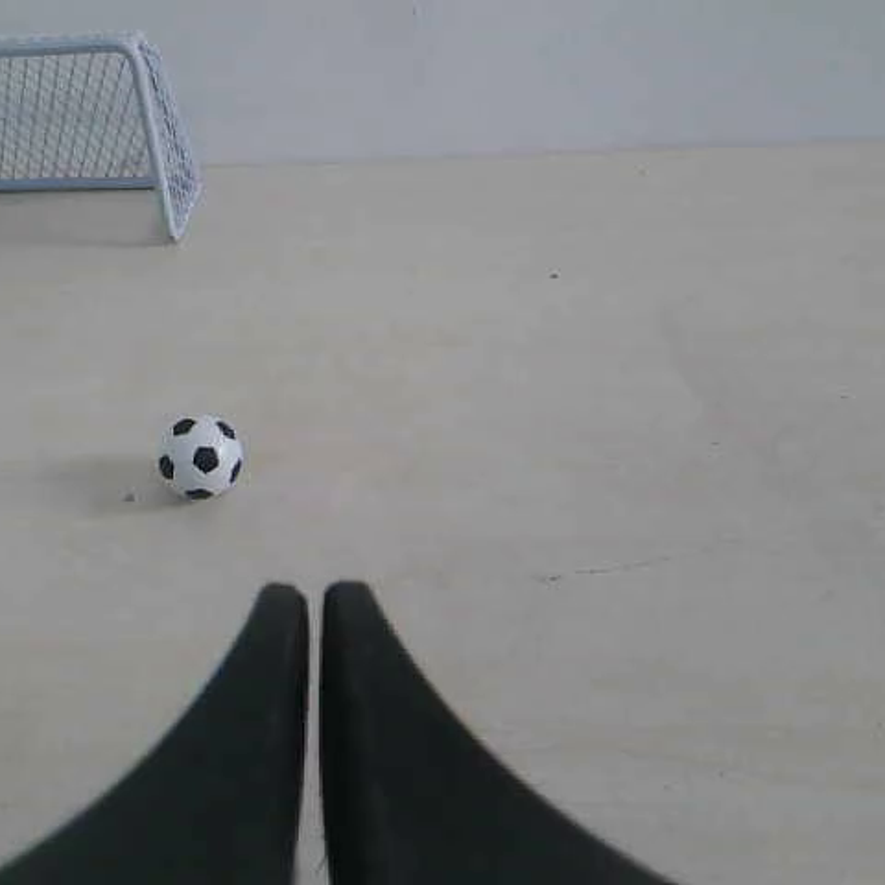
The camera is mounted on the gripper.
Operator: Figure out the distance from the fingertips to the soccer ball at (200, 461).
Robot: 25.8 cm.
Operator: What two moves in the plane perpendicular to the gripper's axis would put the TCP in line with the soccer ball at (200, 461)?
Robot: 4.7 cm to the left; 8.0 cm down.
